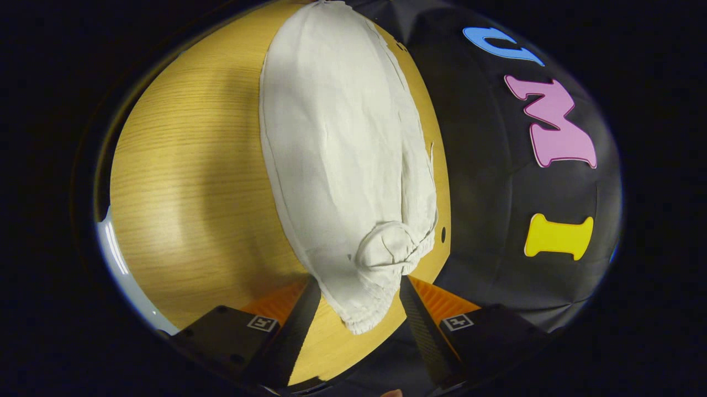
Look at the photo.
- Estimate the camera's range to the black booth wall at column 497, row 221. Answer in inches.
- 18.0 in
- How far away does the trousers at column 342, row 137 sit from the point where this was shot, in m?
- 0.169 m
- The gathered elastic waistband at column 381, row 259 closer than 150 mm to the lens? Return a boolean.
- false
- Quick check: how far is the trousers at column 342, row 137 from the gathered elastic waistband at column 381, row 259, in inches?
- 6.6 in
